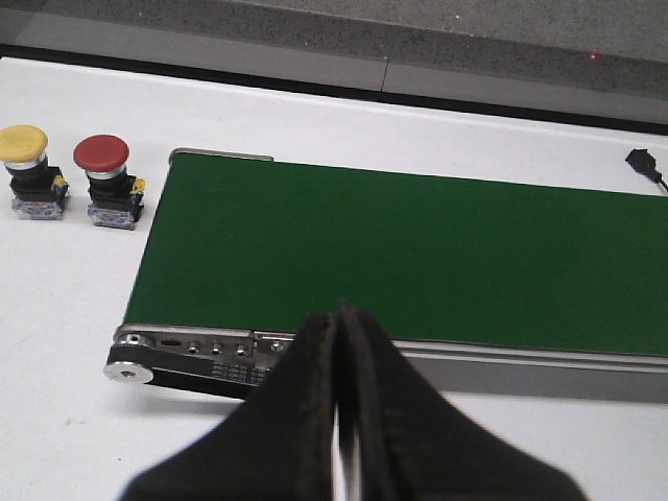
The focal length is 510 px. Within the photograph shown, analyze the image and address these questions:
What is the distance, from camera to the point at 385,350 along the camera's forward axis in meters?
0.097

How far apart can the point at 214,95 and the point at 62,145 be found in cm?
15.9

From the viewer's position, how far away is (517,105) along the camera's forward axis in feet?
1.950

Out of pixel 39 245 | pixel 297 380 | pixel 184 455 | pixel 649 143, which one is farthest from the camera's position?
pixel 649 143

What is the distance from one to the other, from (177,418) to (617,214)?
1.202 feet

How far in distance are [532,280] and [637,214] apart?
12.9 centimetres

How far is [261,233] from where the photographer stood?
1.182ft

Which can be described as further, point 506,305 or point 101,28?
point 101,28

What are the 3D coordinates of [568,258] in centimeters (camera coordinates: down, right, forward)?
(2.3, 17.2, 38.0)

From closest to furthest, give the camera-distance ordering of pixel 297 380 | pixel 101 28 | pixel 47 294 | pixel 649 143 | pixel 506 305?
1. pixel 297 380
2. pixel 506 305
3. pixel 47 294
4. pixel 101 28
5. pixel 649 143

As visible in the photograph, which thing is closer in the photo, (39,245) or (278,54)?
(39,245)

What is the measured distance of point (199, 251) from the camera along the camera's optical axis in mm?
344

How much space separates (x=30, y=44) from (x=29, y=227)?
0.822ft

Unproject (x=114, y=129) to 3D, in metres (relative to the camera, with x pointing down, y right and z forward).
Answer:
(-0.095, -0.216, 0.504)

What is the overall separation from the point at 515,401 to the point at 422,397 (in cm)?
33.5

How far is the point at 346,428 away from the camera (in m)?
0.105

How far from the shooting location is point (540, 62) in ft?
1.764

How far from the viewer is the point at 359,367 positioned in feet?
0.302

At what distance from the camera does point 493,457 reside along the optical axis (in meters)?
0.064

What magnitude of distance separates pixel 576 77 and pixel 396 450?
57.9cm

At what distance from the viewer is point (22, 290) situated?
383mm

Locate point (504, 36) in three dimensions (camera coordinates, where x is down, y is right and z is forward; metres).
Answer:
(-0.193, 0.172, 0.522)

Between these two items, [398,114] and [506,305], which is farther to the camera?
[398,114]
